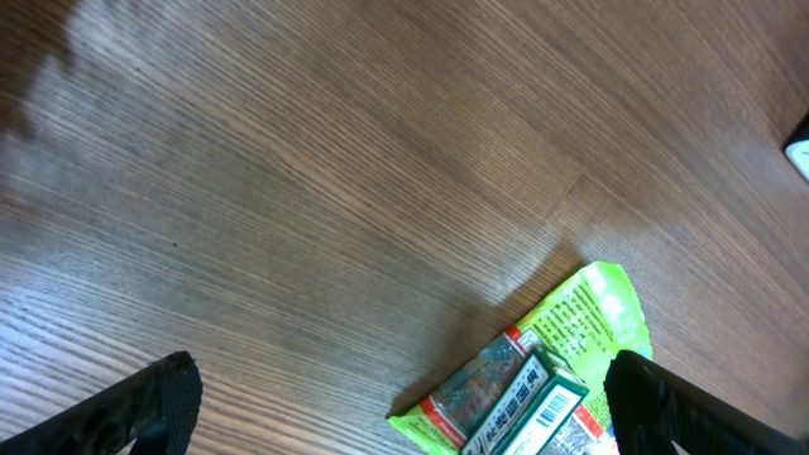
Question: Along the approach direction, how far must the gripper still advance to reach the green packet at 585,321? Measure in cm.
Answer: 14.5 cm.

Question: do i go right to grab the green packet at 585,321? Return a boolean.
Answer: True

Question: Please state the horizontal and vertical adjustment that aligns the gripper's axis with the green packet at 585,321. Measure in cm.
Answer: 11.9 cm right / 10.2 cm down.

